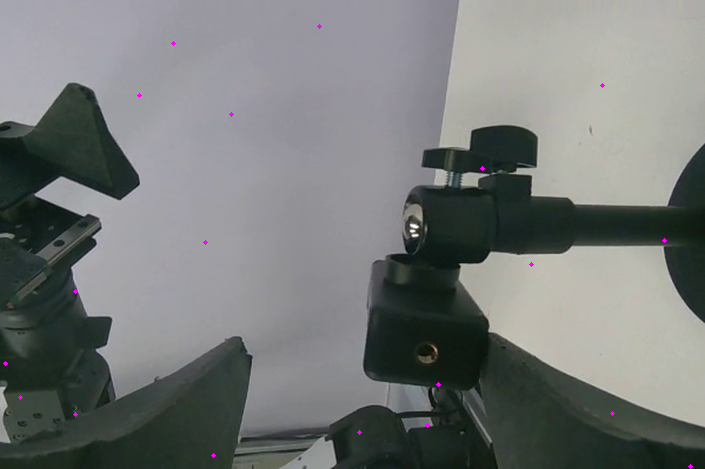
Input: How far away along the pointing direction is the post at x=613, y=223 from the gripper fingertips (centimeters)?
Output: 4.7
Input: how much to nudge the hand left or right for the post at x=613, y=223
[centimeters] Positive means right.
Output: 9.5
